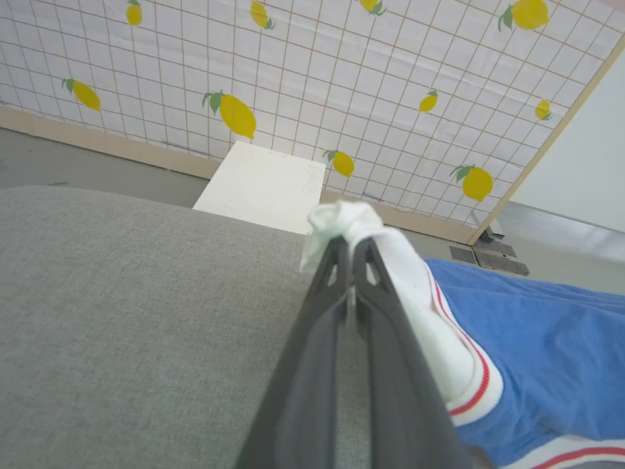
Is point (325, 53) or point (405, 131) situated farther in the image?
point (405, 131)

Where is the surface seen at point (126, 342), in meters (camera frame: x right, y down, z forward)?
(-0.107, 0.062, 0.192)

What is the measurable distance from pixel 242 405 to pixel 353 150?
0.643 m

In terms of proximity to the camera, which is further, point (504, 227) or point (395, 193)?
point (504, 227)

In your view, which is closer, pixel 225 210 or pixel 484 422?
pixel 484 422

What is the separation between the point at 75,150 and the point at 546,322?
3.377 ft

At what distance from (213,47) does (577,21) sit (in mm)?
677

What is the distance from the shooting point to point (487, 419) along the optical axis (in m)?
0.134

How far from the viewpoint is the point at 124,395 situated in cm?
17.2

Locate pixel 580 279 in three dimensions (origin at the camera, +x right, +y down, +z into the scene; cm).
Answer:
(83.5, 14.1, 90.6)

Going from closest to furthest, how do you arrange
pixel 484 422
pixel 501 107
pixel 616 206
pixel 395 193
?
pixel 484 422, pixel 501 107, pixel 395 193, pixel 616 206

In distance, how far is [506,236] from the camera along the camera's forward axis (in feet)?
3.188

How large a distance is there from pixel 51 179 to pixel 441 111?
89.6cm

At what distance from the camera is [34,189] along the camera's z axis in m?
0.292

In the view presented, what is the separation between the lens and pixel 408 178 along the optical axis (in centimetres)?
76.9

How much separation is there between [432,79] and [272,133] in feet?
1.196

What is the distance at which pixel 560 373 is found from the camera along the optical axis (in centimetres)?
18.0

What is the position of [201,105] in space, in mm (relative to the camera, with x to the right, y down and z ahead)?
(-244, -286, 708)

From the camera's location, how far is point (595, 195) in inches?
36.53

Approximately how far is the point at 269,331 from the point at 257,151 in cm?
61.0

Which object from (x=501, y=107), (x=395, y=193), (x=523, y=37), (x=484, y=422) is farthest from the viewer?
(x=395, y=193)

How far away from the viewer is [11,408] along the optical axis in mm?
160

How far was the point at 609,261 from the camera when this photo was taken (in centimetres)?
100.7
